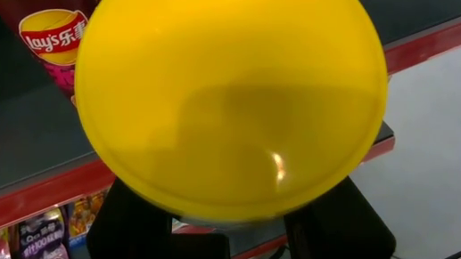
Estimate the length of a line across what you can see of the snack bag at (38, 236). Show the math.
Physical size ≈ 11.5 cm
Edge pixels: (19, 239), (64, 234)
Size in the image = sqrt((64 - 19)^2 + (239 - 234)^2) = 45 px
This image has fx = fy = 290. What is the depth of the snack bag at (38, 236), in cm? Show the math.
Distance from the camera = focal length * physical size / size in the image = 290 * 11.5 / 45 = 74.1 cm
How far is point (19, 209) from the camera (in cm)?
34.4
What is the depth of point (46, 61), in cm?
22.9
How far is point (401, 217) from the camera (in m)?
1.125
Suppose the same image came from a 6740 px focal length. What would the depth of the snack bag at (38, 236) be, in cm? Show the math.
Distance from the camera = focal length * physical size / size in the image = 6740 * 11.5 / 45 = 1722.4 cm
